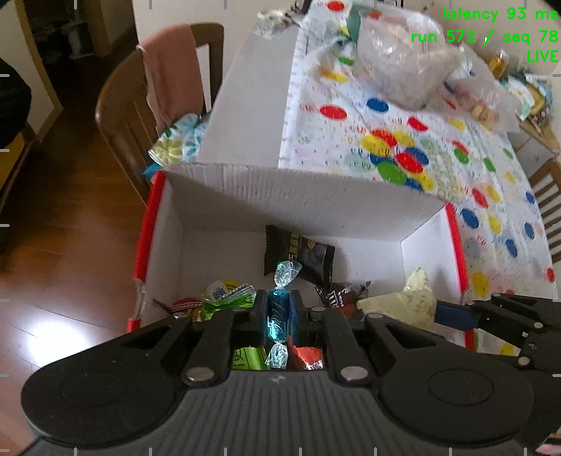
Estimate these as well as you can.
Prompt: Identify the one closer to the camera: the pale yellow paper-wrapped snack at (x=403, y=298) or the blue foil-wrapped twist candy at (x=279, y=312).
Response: blue foil-wrapped twist candy

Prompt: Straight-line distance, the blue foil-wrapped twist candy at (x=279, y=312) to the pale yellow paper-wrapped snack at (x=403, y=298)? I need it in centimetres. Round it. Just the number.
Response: 10

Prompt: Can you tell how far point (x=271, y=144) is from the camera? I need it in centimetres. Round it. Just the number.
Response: 36

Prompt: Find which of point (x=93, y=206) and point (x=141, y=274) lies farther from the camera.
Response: point (x=93, y=206)

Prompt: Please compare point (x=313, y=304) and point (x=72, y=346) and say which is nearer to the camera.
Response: point (x=313, y=304)

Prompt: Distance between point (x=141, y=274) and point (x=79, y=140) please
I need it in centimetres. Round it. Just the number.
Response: 163

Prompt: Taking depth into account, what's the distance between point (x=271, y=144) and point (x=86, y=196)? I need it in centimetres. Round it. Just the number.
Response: 118

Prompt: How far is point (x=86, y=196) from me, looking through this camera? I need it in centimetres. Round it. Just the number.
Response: 106

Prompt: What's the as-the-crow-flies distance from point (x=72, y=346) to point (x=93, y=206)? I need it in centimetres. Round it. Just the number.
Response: 67

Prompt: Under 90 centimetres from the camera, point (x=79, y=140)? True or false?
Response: False

